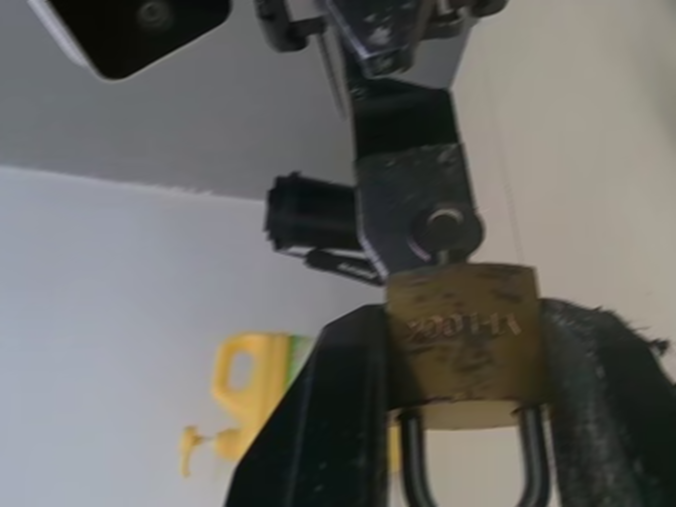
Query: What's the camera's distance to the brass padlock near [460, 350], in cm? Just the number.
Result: 9.1
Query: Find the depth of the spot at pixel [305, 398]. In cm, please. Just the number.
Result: 7.5
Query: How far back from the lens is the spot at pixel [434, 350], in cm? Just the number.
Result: 9.2
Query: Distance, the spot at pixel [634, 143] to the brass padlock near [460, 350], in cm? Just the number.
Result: 26.7
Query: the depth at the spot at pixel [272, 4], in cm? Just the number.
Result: 14.1
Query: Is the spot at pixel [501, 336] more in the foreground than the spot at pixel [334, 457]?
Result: no
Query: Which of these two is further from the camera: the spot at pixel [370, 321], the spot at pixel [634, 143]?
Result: spot at pixel [634, 143]
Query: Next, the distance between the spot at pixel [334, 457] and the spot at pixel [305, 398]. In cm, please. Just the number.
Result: 1.1
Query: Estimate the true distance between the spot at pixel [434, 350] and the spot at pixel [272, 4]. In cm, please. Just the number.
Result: 8.8
